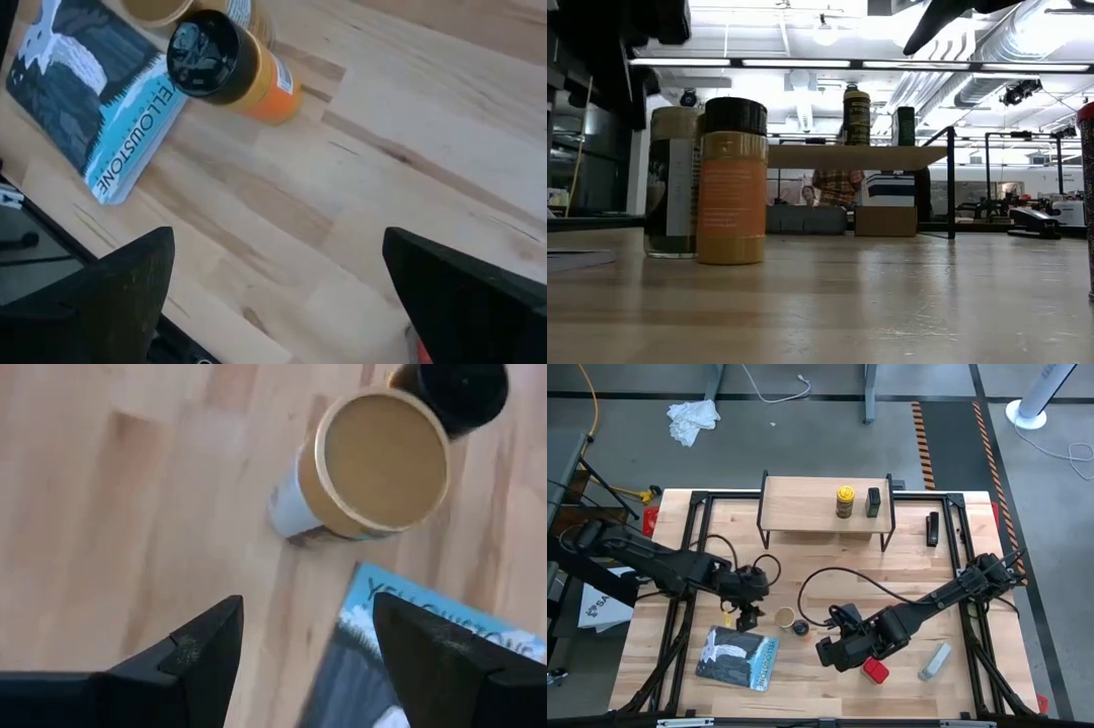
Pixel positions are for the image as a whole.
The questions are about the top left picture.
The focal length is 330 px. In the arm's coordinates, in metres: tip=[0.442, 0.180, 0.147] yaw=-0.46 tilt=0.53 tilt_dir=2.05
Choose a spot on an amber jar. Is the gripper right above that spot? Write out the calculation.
Amber jar: pixel (224, 68)
Spot straight below the gripper: (353, 199)
Offset right in the picture ≈ -0.045 m
Offset up in the picture ≈ 0.074 m
Picture right, in the arm's axes = (cos(yaw), sin(yaw)) = (cos(-0.46), sin(-0.46)) = (0.896, -0.444)
Picture up, in the arm's axes = (-sin(yaw), cos(yaw)) = (0.444, 0.896)
Move = offset right * picture right + offset up * picture up = -0.045 * (0.896, -0.444) + 0.074 * (0.444, 0.896) = (-0.007, 0.086) m
Goal = tip + move = (0.442, 0.180) + (-0.007, 0.086) = (0.435, 0.266) m
Length of the move = sqrt((-0.007)^2 + 0.086^2) = 0.086 m
Lined up (within 0.02 m)? 0.086 >= 0.02, so no
